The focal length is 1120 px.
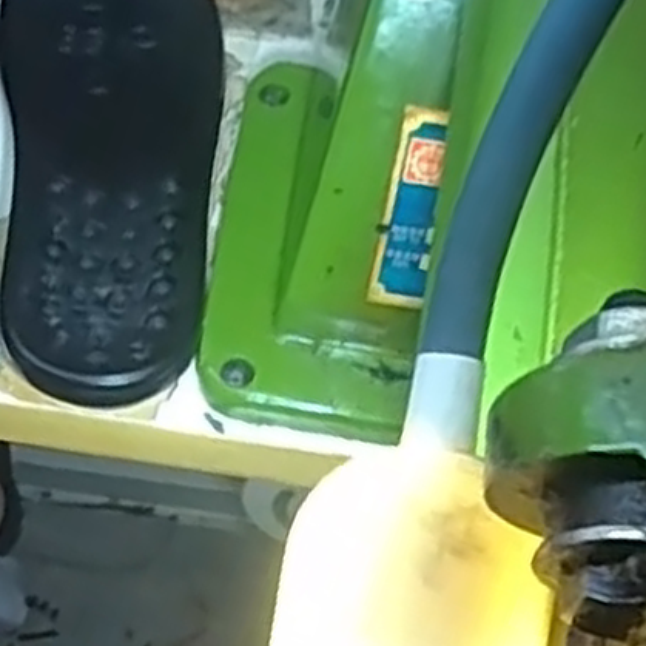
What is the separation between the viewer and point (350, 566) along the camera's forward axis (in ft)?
0.44

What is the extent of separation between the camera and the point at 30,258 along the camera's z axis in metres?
0.46

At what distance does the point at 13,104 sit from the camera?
521 millimetres

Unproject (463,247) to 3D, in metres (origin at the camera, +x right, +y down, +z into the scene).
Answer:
(0.017, -0.009, 0.145)

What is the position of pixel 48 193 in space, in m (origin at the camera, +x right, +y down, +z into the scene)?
(-0.120, -0.056, 0.488)

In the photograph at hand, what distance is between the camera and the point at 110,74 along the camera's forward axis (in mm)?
544

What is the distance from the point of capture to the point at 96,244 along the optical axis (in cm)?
48.1

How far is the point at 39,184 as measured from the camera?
1.608 ft

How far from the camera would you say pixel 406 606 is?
0.440 ft

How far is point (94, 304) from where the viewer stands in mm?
466

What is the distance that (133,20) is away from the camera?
56.4cm
